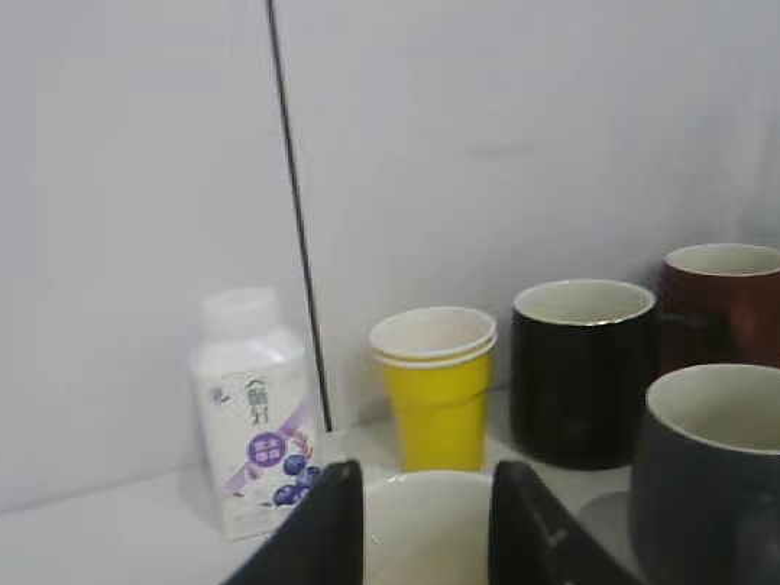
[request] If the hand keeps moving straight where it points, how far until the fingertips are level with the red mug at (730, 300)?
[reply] approx. 326 millimeters
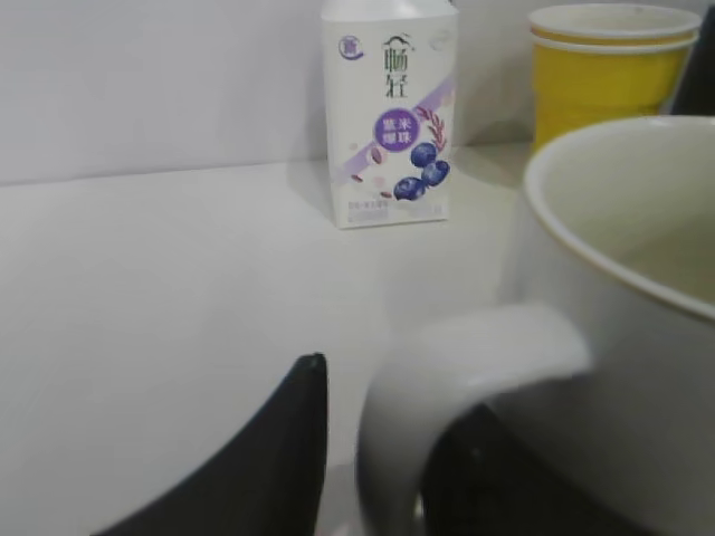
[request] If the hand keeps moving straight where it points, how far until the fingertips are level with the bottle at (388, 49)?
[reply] approx. 134 millimeters
